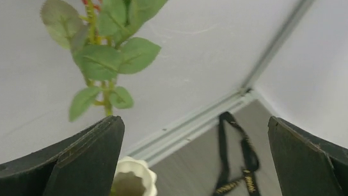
how far to the vase at x=127, y=193 from the fingertips
Approximately 8.9 inches.
